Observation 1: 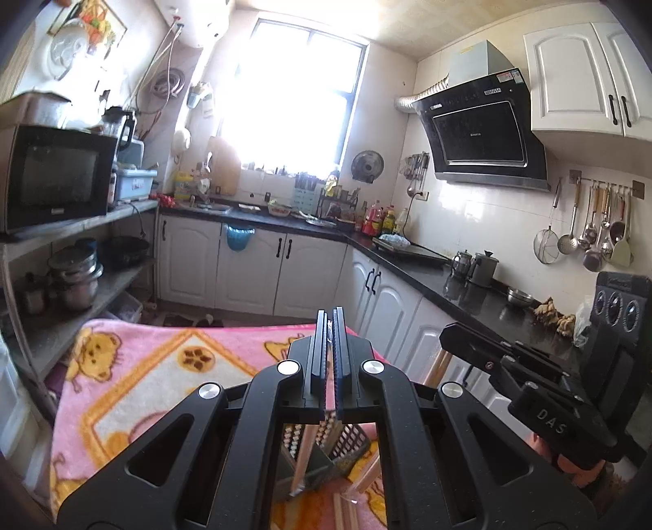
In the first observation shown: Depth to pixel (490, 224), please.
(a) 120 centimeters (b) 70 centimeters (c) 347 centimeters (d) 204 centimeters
a

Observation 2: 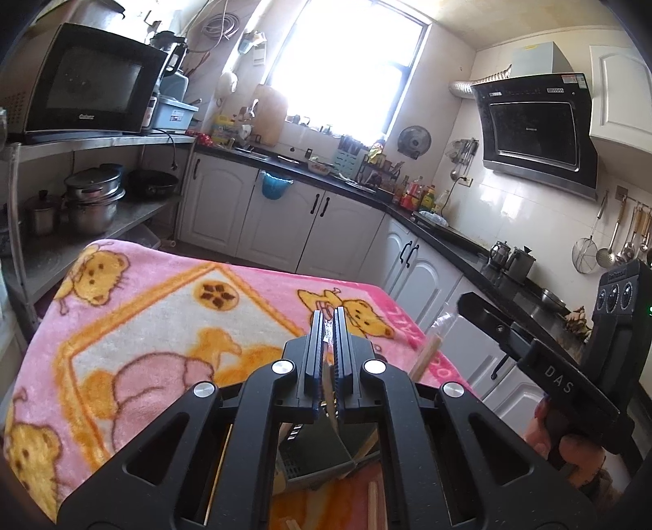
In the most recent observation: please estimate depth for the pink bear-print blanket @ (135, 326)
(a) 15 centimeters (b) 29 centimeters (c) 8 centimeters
b

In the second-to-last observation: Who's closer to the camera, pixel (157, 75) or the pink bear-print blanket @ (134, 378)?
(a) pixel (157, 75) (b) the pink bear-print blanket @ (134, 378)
b

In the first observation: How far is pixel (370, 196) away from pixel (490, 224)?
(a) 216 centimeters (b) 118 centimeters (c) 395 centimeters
b

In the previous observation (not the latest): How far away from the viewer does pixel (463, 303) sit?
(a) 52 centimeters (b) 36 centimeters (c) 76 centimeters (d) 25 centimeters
c

